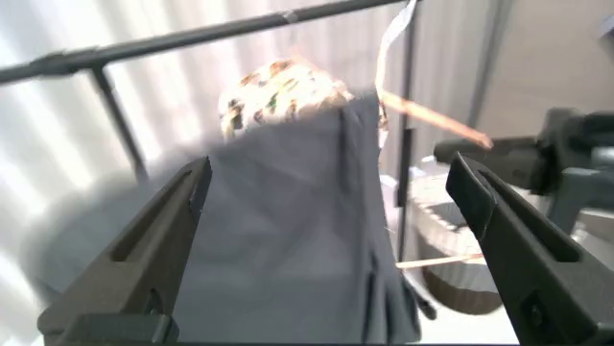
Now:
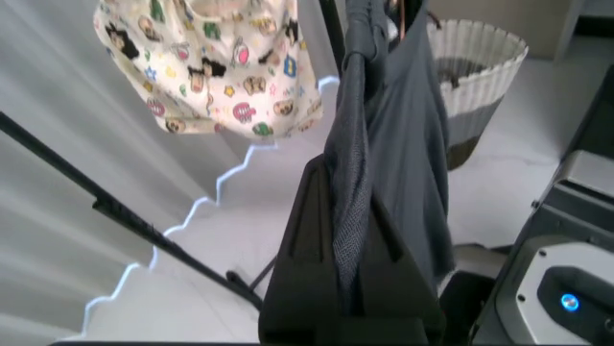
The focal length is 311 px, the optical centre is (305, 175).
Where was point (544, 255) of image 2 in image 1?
out of view
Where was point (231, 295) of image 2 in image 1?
out of view
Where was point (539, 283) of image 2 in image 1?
out of view
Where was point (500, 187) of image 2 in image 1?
out of view
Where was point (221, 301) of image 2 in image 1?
out of view
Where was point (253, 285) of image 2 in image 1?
out of view
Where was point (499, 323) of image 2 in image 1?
out of view
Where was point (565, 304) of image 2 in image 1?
out of view
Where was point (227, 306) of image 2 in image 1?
out of view
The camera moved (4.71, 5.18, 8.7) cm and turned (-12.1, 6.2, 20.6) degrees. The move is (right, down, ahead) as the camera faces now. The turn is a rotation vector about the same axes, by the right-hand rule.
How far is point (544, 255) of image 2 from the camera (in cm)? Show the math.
Match in image 1: out of view, so can't triangulate
Depth by eye: about 35.0 cm
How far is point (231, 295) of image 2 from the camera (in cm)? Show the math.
Match in image 1: out of view, so can't triangulate
Depth by eye: about 122.4 cm
